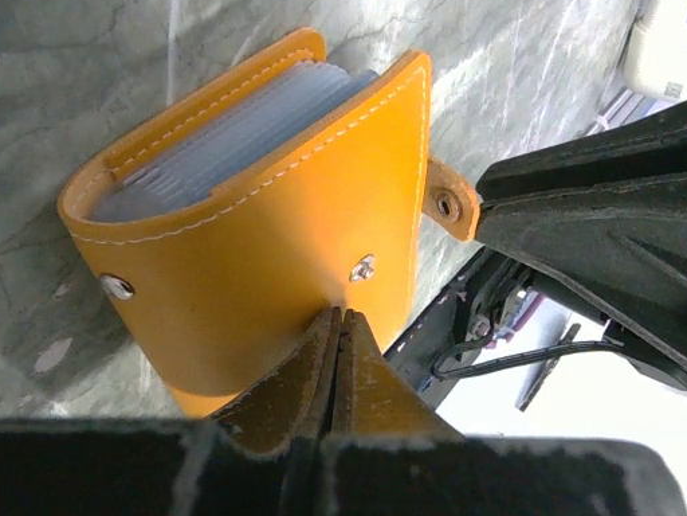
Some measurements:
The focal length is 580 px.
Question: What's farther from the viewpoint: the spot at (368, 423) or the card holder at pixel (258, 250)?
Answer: The card holder at pixel (258, 250).

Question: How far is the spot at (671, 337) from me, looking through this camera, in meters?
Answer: Around 0.160 meters.

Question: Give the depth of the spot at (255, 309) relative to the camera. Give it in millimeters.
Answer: Around 119 millimeters.

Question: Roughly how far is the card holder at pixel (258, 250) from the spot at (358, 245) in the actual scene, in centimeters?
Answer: Around 3.5 centimeters.

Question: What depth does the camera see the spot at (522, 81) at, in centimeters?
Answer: Around 25.8 centimeters.

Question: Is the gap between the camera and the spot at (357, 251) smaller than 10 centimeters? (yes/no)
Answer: No.

